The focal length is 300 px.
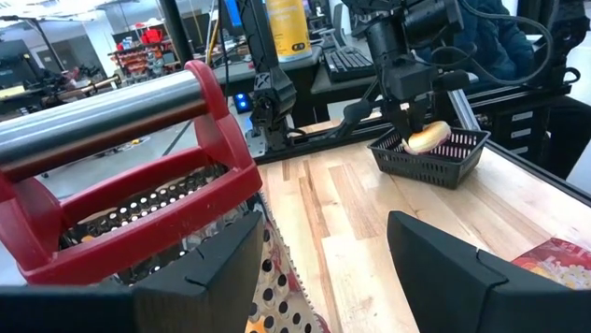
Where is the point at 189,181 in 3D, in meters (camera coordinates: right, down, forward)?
(-0.067, 0.010, 0.191)

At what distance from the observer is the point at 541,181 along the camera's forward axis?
0.409m

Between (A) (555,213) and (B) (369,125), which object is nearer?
(A) (555,213)

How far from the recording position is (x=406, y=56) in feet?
1.407

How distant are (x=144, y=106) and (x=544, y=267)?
35.6 cm

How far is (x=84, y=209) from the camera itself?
18.0 cm

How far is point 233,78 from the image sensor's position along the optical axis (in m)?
0.947

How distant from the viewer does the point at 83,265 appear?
0.123 m

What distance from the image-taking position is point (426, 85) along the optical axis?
0.404m

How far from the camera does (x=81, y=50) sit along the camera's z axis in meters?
4.004

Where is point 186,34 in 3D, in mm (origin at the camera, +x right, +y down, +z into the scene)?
(-346, -418, 961)

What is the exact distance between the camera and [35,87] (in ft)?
10.974

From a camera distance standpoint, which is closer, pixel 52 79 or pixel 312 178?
pixel 312 178

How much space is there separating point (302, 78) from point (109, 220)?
0.794 metres

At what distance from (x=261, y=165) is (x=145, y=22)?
14.277ft

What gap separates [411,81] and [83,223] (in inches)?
15.23

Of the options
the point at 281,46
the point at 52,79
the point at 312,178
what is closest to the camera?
the point at 312,178
